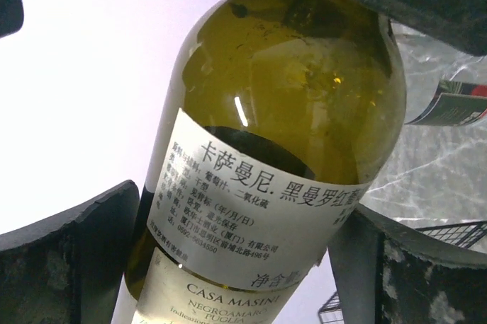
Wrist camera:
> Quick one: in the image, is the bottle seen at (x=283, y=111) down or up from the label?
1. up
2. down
1
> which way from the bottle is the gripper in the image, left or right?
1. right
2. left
2
